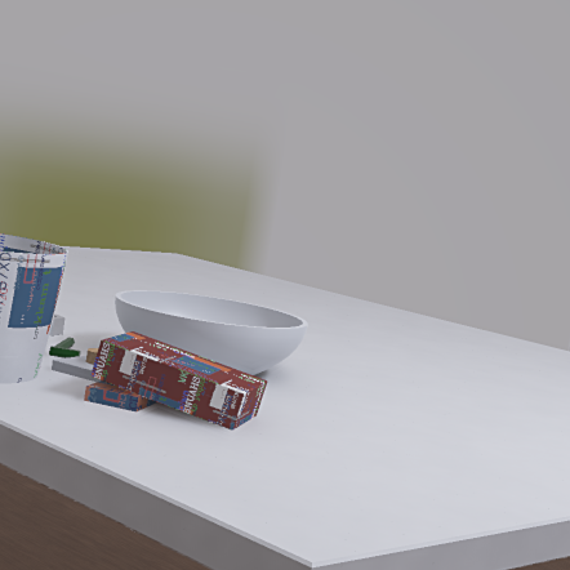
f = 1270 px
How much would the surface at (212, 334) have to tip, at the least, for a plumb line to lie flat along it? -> approx. 14 degrees
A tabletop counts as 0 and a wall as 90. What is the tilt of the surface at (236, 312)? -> approx. 76 degrees
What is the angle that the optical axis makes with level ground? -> approx. 6 degrees
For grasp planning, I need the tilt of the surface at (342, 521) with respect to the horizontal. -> approx. 0 degrees
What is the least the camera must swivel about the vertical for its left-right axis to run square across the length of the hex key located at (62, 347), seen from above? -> approx. 2 degrees
